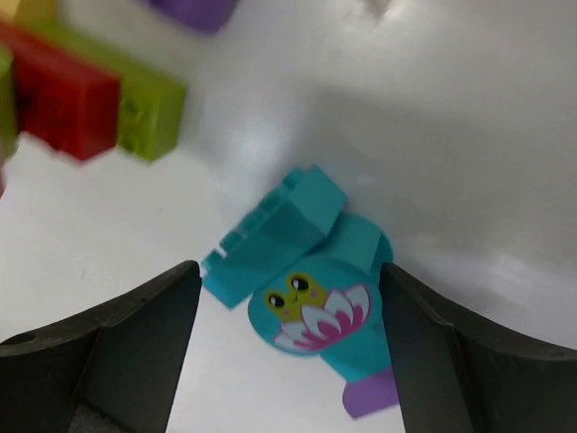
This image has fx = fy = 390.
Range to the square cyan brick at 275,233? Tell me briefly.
Depth: 14.0 centimeters.

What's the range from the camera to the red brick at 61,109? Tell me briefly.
Estimated at 13.5 centimeters.

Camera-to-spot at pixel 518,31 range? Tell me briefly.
That's 11.1 centimeters.

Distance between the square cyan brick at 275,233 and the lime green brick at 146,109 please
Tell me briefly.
They're about 6.7 centimeters apart.

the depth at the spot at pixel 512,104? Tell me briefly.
About 12.0 centimeters from the camera.

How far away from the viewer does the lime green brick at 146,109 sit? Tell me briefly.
Its depth is about 14.7 centimeters.

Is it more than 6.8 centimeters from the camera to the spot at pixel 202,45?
Yes

